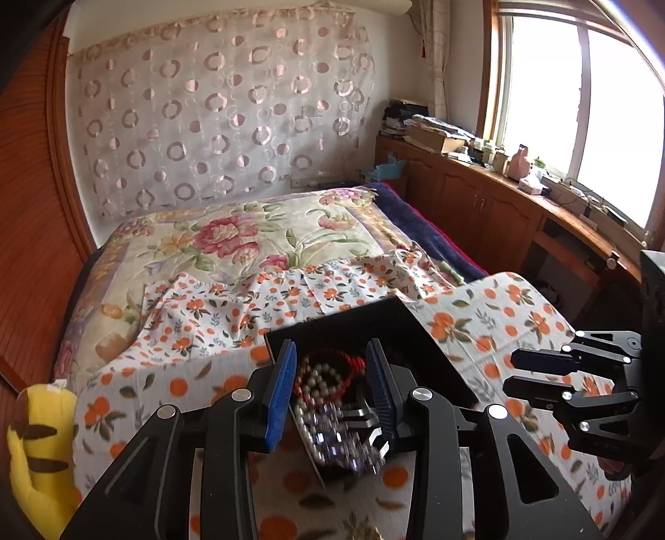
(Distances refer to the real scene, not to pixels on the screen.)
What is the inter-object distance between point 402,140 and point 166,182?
5.938 ft

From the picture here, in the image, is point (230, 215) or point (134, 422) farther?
point (230, 215)

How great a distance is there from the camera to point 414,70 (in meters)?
1.560

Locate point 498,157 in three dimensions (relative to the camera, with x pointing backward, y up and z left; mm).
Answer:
(-1246, 810, -1075)

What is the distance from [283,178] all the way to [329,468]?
2.012 metres

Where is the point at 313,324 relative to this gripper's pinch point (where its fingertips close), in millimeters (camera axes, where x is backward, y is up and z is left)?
(-78, 0, 15)

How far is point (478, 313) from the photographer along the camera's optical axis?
0.298 m

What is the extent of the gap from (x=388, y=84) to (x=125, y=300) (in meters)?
2.271

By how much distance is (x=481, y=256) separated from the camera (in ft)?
4.369

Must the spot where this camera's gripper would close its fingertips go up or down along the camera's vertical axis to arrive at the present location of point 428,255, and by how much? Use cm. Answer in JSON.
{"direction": "up", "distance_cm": 13.7}

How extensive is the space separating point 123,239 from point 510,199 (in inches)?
73.68

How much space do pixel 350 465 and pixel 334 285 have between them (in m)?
0.609

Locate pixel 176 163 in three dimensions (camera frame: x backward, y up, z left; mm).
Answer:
(-1428, 848, 1106)

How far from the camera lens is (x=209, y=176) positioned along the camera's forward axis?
5.263ft

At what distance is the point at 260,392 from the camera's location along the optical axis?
83 millimetres

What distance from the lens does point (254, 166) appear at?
1.718m

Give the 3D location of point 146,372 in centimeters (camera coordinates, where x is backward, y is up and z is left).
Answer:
(-20.6, -9.5, 19.7)

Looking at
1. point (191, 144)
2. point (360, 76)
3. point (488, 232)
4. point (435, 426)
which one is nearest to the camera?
point (435, 426)

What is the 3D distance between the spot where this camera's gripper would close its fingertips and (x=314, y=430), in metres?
0.064

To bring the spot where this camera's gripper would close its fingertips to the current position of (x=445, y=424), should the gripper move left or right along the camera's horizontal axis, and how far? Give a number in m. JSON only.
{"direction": "right", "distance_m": 0.033}

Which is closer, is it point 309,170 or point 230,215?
point 230,215

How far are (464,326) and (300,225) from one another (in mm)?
825

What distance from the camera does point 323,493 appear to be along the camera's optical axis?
0.481ft

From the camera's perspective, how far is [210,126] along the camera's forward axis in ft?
4.533

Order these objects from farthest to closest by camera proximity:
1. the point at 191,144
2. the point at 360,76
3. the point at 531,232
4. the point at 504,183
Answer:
the point at 360,76 > the point at 191,144 > the point at 504,183 > the point at 531,232

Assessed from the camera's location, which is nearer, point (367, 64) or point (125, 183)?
point (125, 183)

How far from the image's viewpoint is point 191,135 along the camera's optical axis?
1.359 meters
